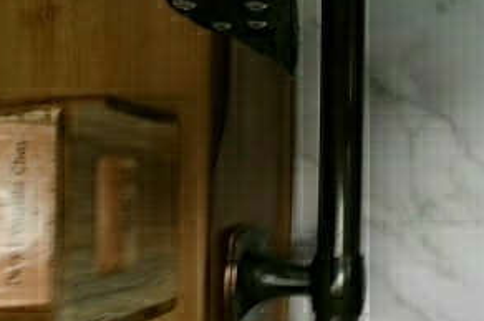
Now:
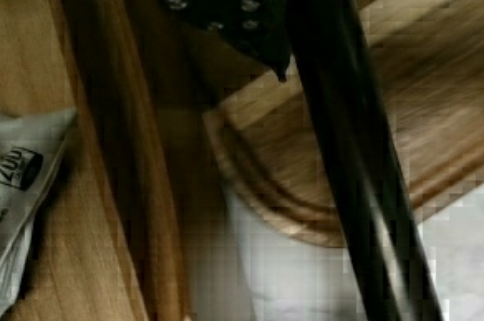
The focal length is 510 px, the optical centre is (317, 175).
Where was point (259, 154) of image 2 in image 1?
out of view
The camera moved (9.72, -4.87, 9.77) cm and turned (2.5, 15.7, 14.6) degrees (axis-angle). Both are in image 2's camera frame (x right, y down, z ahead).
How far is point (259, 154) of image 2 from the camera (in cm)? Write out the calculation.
Match in image 1: out of view, so can't triangulate
Depth ≈ 21.0 cm
